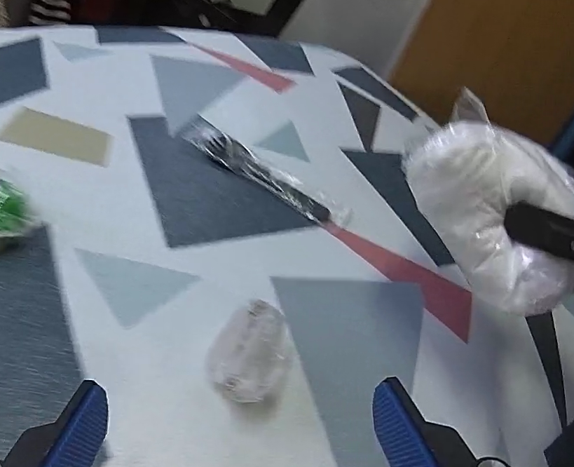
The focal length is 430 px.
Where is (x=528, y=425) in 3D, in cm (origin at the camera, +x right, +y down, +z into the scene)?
(16.4, 12.1, 23.2)

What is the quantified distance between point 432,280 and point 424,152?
126mm

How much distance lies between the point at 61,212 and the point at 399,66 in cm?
58.0

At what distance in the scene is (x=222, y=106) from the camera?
0.368 meters

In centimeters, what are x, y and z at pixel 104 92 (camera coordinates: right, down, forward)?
(-15.0, -12.2, 32.8)

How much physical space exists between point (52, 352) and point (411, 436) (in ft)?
0.506

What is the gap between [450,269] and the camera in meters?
0.314

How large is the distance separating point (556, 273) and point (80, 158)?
0.931 feet

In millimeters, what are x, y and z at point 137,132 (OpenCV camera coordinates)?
(-109, -76, 299)

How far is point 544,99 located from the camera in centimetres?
58.1

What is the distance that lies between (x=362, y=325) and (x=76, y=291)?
0.157 m

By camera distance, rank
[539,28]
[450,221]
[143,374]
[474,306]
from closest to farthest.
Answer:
1. [143,374]
2. [450,221]
3. [474,306]
4. [539,28]

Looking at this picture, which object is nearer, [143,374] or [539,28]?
[143,374]

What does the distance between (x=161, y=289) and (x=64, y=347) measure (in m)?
0.059

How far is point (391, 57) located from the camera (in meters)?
1.134

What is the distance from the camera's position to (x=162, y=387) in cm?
17.4

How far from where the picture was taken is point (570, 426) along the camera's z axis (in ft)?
0.804

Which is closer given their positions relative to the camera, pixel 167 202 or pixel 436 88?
pixel 167 202

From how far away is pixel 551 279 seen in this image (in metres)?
0.174

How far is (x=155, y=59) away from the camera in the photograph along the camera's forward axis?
402mm

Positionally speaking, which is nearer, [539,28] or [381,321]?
[381,321]

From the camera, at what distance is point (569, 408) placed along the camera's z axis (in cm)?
25.8

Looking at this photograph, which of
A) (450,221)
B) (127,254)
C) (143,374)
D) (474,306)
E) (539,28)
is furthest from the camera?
(539,28)
